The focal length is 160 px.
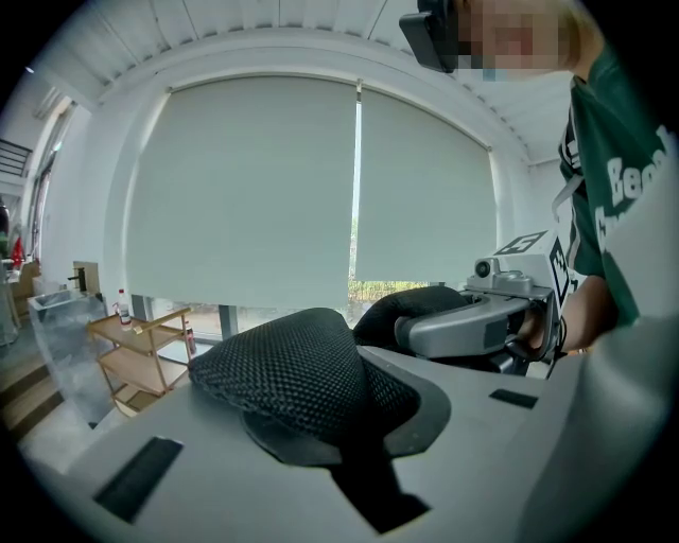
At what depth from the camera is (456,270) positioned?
4.398ft

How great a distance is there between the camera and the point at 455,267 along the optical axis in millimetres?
1335

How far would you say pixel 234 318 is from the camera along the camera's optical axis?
106.0 cm

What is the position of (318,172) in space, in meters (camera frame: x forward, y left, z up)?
(0.990, 0.162, 0.641)

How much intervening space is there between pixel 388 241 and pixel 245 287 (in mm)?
1040

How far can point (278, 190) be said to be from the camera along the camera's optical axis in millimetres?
941

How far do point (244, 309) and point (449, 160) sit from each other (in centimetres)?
233.6

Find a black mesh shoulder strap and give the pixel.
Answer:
(301, 371)

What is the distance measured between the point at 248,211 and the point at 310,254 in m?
0.49

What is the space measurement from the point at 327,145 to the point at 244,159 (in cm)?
58.5

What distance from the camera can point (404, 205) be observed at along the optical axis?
1153mm

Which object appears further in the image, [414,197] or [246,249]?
[414,197]

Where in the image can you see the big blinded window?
(265, 191)

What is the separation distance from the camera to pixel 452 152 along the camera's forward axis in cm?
126.4

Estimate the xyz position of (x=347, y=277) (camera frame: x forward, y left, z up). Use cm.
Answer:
(109.1, -3.3, -7.5)

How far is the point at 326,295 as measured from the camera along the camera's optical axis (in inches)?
42.00

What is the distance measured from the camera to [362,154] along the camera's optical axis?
104.3 cm
